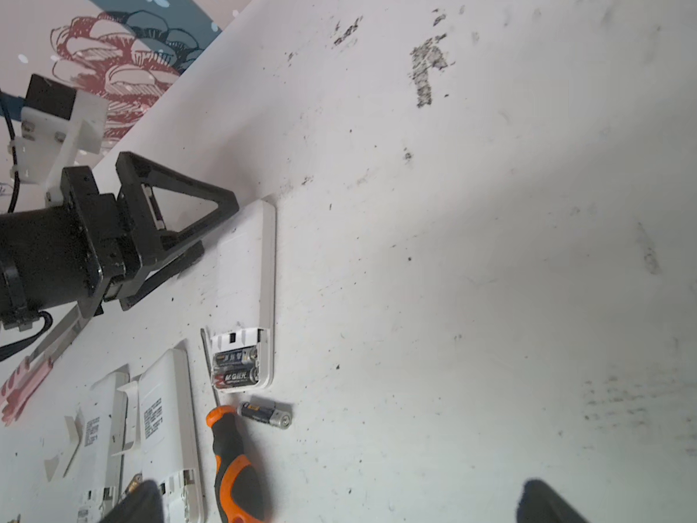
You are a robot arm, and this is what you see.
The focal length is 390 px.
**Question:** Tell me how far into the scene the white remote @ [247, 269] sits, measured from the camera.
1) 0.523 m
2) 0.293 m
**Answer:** 2

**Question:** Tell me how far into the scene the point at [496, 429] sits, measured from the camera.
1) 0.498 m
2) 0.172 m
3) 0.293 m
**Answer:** 2

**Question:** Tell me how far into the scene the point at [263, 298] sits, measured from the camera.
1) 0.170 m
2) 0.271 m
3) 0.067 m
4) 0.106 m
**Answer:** 2

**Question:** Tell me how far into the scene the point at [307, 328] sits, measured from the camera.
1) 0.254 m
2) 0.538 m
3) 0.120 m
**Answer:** 1

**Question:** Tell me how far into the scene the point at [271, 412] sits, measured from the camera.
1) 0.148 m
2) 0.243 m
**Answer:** 2

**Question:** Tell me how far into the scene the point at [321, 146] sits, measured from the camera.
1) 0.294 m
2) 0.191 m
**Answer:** 1

